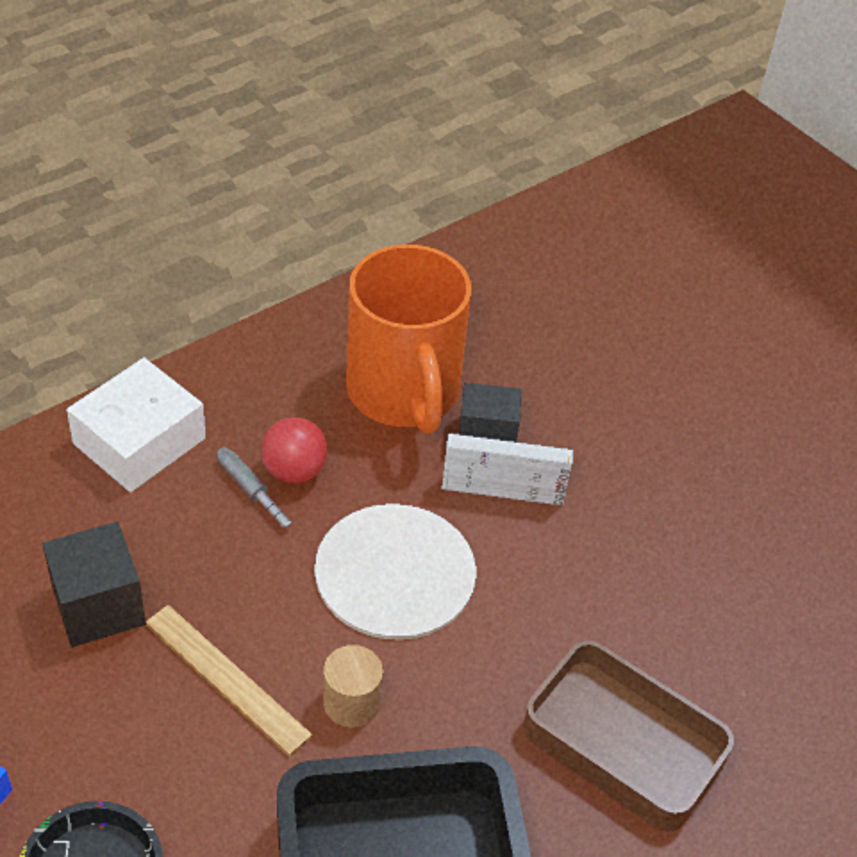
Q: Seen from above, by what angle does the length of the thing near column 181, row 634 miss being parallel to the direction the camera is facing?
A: 52 deg
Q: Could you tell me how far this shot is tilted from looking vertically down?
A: 41 deg
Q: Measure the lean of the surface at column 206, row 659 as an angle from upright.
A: 89 deg
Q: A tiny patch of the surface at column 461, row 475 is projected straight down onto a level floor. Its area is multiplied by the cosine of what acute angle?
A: 90 deg
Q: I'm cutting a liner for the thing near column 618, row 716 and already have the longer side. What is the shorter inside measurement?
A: 6cm
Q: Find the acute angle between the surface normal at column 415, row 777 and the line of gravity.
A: 90 deg
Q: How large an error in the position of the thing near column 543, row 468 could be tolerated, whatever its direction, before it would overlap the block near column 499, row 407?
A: 2cm
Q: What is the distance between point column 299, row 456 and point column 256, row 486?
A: 3cm
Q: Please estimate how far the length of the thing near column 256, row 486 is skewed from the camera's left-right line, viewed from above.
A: 51 deg
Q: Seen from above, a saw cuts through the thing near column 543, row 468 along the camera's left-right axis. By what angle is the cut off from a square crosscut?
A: 88 deg
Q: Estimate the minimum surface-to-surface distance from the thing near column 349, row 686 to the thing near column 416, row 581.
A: 3cm
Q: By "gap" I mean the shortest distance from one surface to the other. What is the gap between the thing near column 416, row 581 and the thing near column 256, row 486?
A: 2cm
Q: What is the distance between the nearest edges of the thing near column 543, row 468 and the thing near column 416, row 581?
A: 2cm
